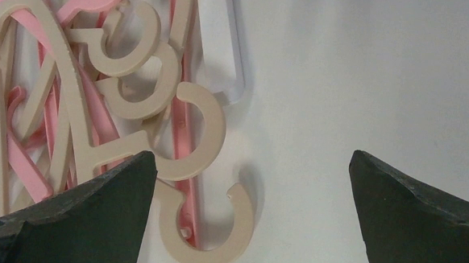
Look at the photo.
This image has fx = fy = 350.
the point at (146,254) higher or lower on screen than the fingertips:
lower
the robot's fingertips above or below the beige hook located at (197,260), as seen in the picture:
above
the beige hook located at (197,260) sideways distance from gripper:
4.3 centimetres to the left
